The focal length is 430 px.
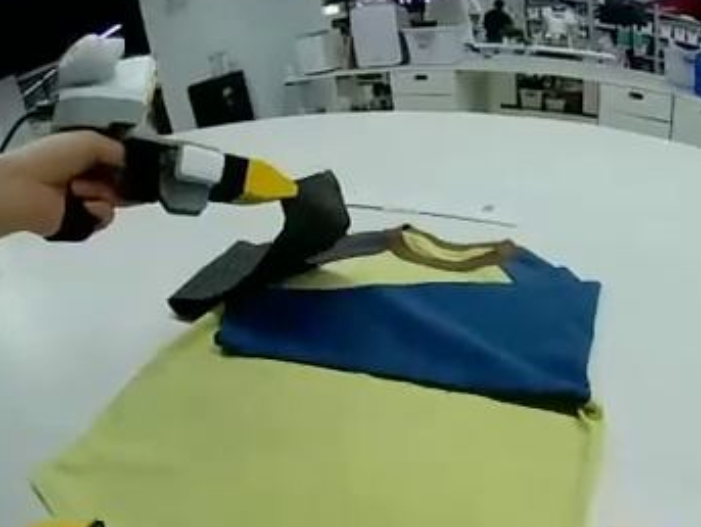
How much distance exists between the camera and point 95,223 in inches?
9.61

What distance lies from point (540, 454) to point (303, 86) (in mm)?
3000

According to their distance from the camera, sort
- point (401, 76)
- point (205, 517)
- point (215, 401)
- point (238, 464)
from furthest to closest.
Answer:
point (401, 76), point (215, 401), point (238, 464), point (205, 517)

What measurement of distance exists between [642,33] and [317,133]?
560.8 centimetres

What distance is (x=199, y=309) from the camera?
41.7 centimetres

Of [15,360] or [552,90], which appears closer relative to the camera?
[15,360]

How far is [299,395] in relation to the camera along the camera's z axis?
0.971 feet

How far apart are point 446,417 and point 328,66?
2653 millimetres

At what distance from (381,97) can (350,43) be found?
1522mm

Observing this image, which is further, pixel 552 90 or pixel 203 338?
pixel 552 90

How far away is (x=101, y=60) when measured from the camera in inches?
8.82

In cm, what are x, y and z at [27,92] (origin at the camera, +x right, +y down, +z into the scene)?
(-463.9, -275.4, 467.0)

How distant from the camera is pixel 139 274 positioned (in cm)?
52.0

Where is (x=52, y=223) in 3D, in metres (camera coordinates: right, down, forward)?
(-0.181, -0.032, 0.218)

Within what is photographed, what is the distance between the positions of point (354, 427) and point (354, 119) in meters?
0.972

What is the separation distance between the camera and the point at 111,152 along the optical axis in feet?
0.753

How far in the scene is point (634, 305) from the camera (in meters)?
0.327

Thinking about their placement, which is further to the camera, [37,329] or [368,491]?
[37,329]

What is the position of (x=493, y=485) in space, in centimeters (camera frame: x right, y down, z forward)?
(8.3, 12.3, 21.1)

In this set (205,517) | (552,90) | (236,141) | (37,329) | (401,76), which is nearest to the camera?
(205,517)

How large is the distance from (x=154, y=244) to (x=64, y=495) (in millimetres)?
426

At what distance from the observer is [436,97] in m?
2.261

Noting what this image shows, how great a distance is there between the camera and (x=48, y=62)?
15.543 feet
